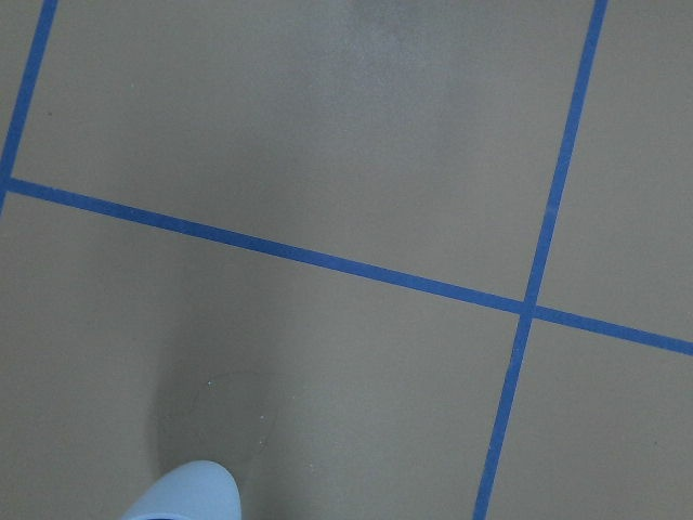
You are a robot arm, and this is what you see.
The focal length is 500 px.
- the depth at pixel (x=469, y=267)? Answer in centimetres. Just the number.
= 39
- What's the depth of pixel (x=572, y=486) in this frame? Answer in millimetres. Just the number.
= 392
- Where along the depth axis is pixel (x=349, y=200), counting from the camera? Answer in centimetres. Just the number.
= 38
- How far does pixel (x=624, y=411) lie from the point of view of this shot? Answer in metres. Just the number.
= 0.39
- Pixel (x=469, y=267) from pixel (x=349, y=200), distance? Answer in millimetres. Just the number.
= 106
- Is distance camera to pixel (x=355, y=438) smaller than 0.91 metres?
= Yep
